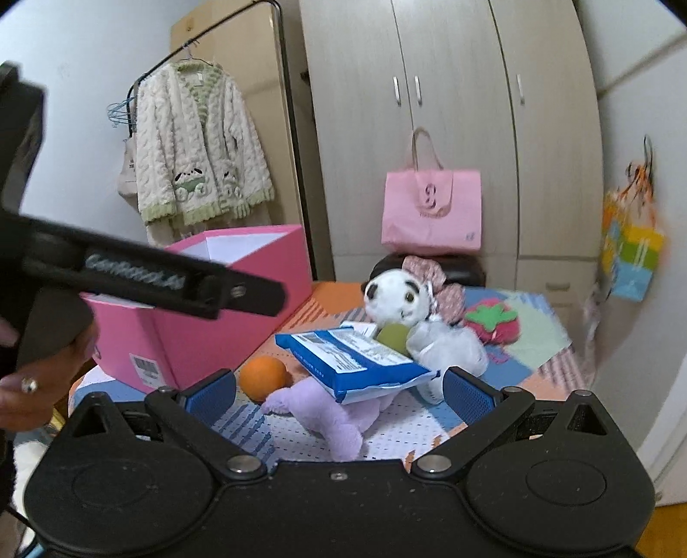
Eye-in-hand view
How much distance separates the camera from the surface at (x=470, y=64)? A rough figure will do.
Around 34 inches.
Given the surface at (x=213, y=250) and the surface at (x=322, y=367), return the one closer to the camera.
The surface at (x=322, y=367).
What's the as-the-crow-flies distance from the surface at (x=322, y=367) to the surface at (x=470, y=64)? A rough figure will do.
Around 44 inches.
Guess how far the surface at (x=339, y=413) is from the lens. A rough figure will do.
Around 8 inches.
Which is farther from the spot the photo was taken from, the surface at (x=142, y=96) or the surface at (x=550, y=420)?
The surface at (x=142, y=96).
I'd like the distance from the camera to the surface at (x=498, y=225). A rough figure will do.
Around 40 inches.
